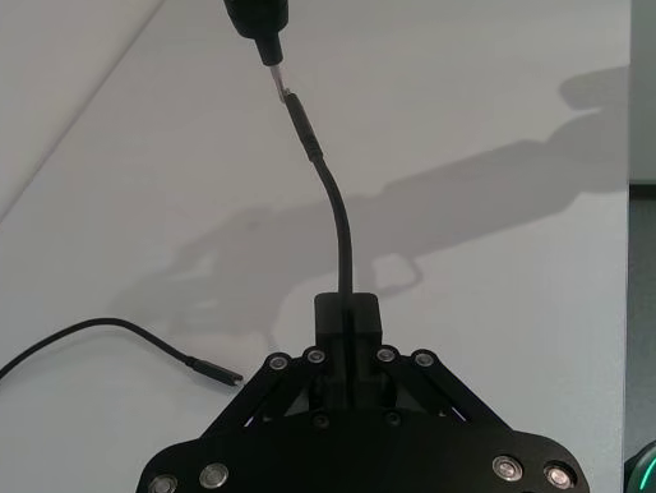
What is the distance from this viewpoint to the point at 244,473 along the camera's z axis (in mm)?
97

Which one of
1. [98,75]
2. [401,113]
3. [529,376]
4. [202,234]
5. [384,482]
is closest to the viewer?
[384,482]

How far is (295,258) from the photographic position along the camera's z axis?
339 millimetres

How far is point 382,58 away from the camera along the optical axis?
49.1 cm

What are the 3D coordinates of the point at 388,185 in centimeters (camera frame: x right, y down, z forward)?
(4.4, -4.4, 36.9)

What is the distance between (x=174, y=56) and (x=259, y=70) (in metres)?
0.123

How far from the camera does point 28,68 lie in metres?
0.516

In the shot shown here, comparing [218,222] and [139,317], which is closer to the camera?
[139,317]

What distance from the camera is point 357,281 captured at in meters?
0.315

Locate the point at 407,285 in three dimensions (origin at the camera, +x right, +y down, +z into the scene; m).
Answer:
(0.049, 0.024, 0.309)

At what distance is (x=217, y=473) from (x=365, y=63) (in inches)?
17.87

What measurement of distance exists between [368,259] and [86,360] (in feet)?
0.617

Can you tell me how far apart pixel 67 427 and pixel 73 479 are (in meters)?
0.032

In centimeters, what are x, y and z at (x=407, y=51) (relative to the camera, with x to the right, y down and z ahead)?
(7.7, -18.9, 48.9)

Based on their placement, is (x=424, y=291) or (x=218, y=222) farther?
(x=218, y=222)

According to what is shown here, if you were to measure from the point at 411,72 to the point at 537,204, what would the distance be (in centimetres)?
19.7

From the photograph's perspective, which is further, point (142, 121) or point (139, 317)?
point (142, 121)

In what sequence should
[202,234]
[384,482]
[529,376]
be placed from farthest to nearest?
[202,234]
[529,376]
[384,482]

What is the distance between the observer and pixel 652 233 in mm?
1279

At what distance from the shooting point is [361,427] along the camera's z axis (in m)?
0.107

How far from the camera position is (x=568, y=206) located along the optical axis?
0.328m

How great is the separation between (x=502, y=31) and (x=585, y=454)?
39.7cm

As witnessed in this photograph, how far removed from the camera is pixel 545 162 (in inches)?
14.05
